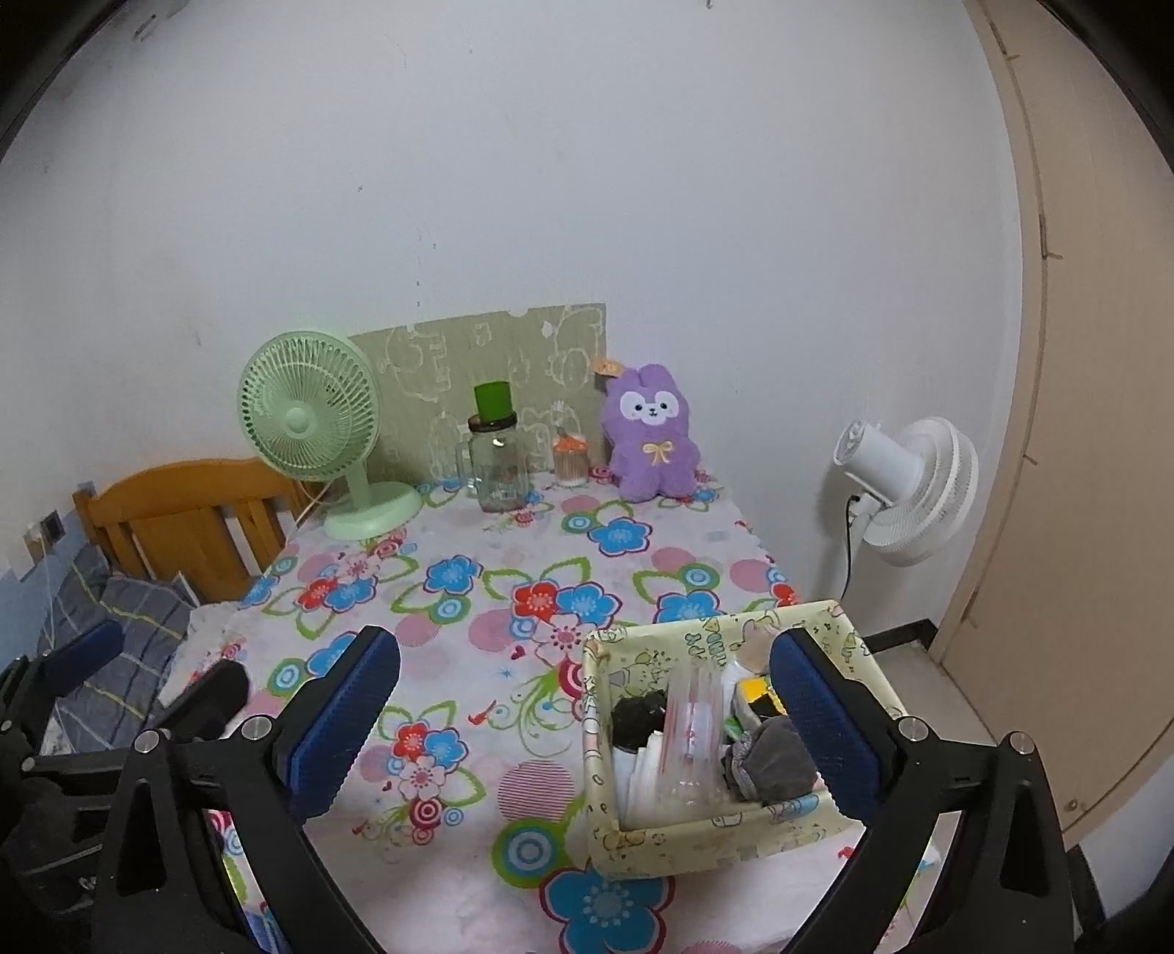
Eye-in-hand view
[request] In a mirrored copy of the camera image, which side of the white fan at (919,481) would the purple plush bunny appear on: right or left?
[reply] right
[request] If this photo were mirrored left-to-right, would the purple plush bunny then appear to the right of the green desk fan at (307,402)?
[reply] no
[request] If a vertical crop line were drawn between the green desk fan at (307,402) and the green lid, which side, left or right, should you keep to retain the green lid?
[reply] right
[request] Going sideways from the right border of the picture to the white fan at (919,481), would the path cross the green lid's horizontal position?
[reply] no
